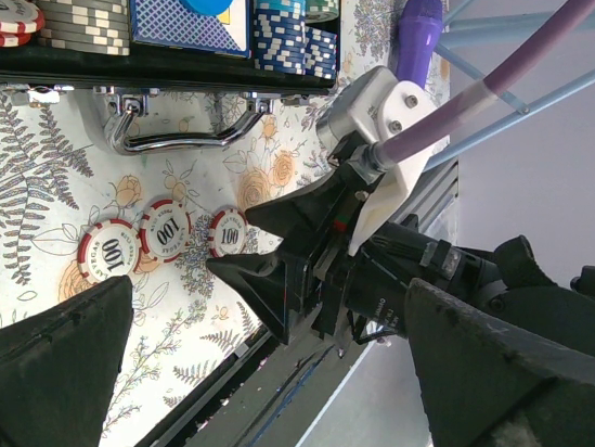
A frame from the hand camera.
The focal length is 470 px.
Q: From the camera, how far is point (484, 377)? (in mm) No need to be exact. Number only.
A: 93
Q: Determine the distance from point (10, 313) to point (484, 377). (in mm) No need to be exact. Number only.
A: 214
Q: What's the depth of point (57, 400) in this frame? (in mm) No need to be exact. Number only.
A: 95
Q: which one closer to camera, point (10, 313) or point (594, 54)?
A: point (10, 313)
Q: From this vantage point, how far off is point (12, 186)? (in mm) No need to be exact. Number only.
A: 209
Q: Now find how far point (594, 54) is from point (12, 186). (in mm) No need to be exact. Number only.
A: 716
Q: Point (75, 161) closer than 400 mm to the lens?
A: yep
